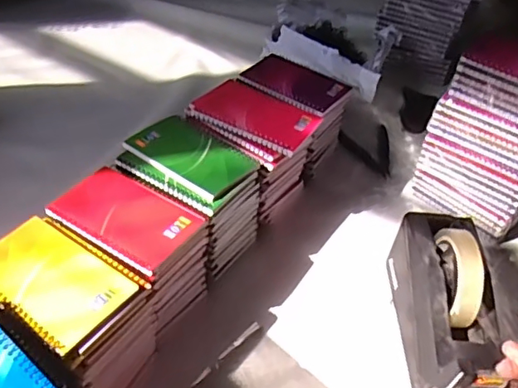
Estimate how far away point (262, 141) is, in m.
0.617
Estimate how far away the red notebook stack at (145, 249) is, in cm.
55.4
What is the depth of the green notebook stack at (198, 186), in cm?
62.6
